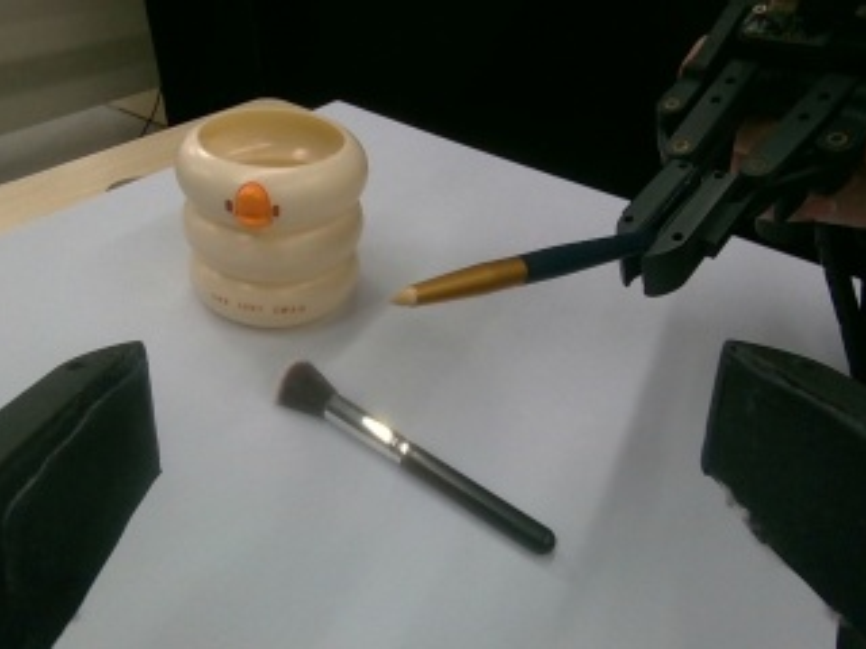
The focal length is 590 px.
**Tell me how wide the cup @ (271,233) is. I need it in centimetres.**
around 9.5 cm

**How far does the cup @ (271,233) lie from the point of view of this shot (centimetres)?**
around 29.6 cm

